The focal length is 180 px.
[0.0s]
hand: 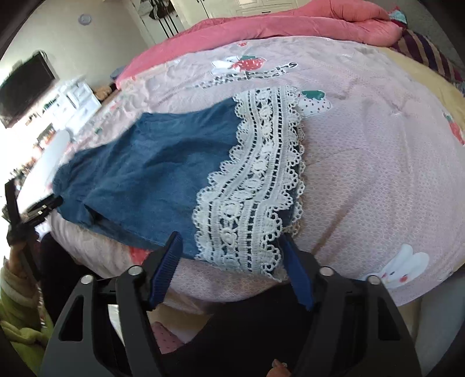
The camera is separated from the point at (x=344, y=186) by one hundred thirty-one millimetres.
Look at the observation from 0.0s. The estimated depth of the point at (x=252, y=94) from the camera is one hundred seventy-four millimetres.
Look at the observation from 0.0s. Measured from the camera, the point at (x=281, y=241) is one hundred nine millimetres away.
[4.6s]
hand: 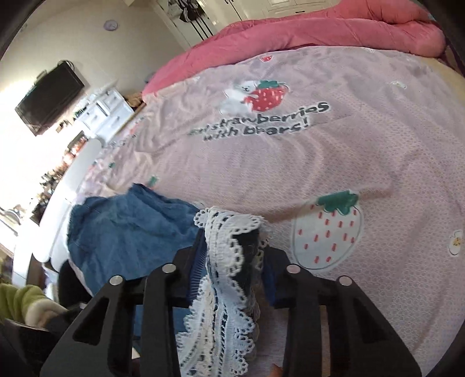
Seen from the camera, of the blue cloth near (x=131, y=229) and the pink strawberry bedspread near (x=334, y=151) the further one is the blue cloth.
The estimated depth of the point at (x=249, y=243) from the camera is ninety-one millimetres.
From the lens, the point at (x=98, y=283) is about two hundred nine millimetres away.
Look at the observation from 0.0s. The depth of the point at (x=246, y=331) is one hundred four millimetres.
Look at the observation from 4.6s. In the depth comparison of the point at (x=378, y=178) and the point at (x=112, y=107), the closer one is the point at (x=378, y=178).
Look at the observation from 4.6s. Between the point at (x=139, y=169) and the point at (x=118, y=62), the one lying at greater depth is the point at (x=118, y=62).
